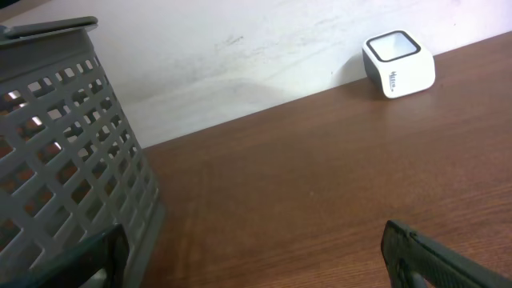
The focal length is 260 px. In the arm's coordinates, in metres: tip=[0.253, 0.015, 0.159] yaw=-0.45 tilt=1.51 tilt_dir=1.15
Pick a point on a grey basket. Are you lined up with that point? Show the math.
Grey basket: at (78, 187)
Going straight down, the gripper lands: below the image
Error right in the image: about -0.184 m
Error up in the image: about 0.123 m
Image right, in the arm's axes = (cos(yaw), sin(yaw)) = (cos(-0.45), sin(-0.45)) = (0.900, -0.435)
Image up, in the arm's axes = (-sin(yaw), cos(yaw)) = (0.435, 0.900)
Move = error right * image right + error up * image up = -0.184 * (0.900, -0.435) + 0.123 * (0.435, 0.900) = (-0.112, 0.191) m
Target = tip + move = (0.253, 0.015) + (-0.112, 0.191) = (0.141, 0.206) m
Distance to move = sqrt((-0.112)^2 + 0.191^2) = 0.221 m
Lined up (within 0.02 m)? 0.221 >= 0.02, so no
